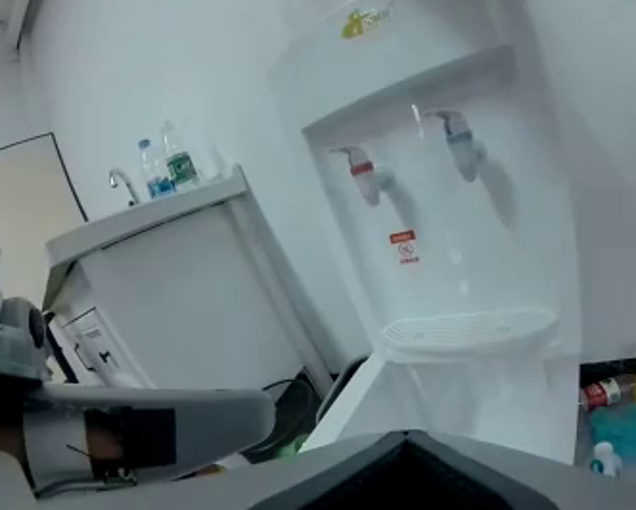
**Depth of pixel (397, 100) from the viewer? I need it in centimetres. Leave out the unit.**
27.6

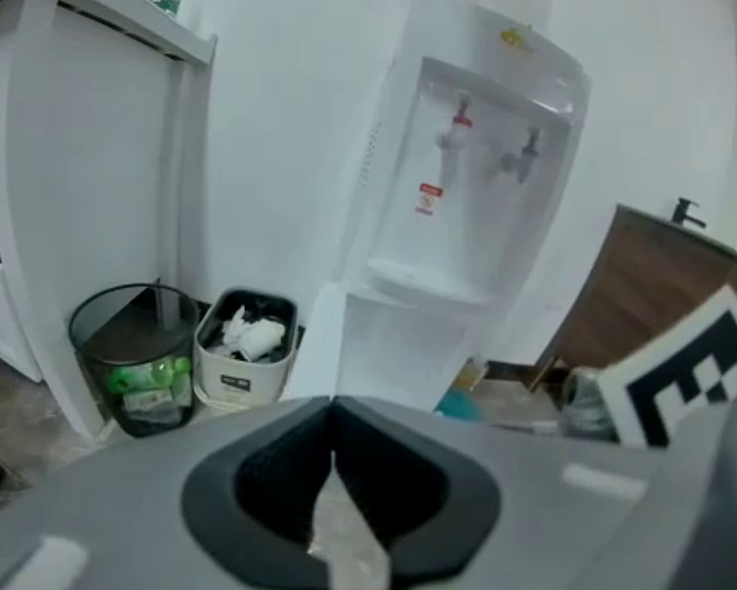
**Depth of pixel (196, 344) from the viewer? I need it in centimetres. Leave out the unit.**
40.9

